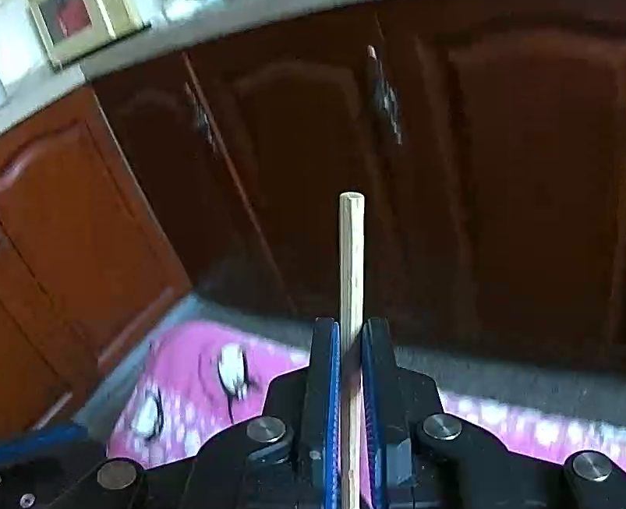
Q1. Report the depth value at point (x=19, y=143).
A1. 92.2 cm

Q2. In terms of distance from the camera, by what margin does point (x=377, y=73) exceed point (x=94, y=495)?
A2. 57.7 cm

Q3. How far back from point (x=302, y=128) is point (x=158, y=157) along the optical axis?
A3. 28.0 cm

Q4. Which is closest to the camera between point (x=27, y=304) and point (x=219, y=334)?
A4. Point (x=219, y=334)

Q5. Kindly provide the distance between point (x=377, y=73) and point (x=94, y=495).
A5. 66.2 cm

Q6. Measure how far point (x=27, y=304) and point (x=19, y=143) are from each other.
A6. 37.0 cm

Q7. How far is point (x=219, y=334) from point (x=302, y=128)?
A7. 47.6 cm

